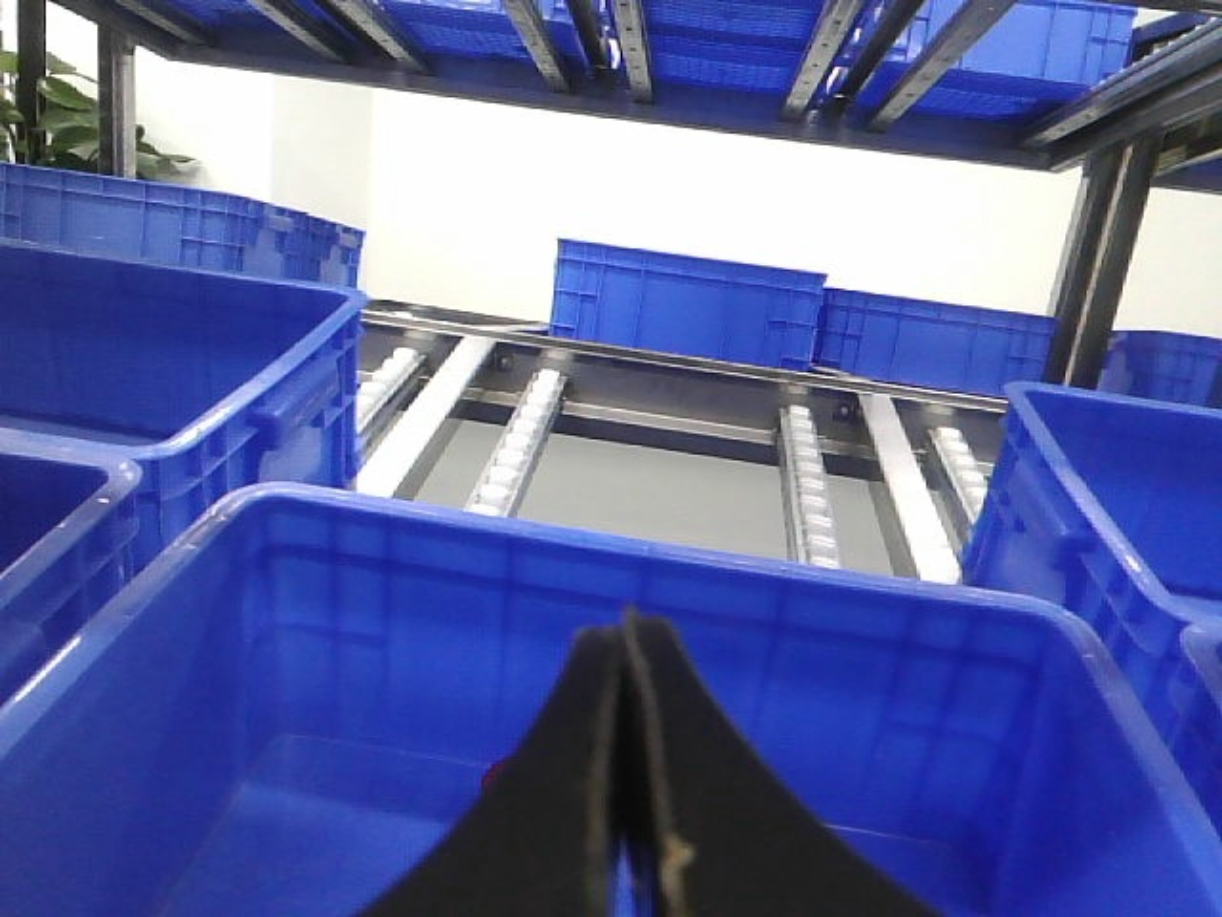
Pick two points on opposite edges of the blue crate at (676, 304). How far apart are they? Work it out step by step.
Real size ≈ 39.2 cm
Edge pixels: (553, 287), (816, 323)
Apparent size = √((816 − 553)² + (323 − 287)²) = 265 px
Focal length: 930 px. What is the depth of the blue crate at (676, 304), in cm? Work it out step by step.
Distance from the camera = focal length × real size / apparent size = 930 × 39.2 / 265 = 137.6 cm
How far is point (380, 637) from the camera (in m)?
0.495
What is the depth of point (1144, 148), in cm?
155.5
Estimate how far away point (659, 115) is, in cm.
211.3
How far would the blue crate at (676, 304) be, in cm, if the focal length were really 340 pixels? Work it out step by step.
Distance from the camera = focal length × real size / apparent size = 340 × 39.2 / 265 = 50.3 cm
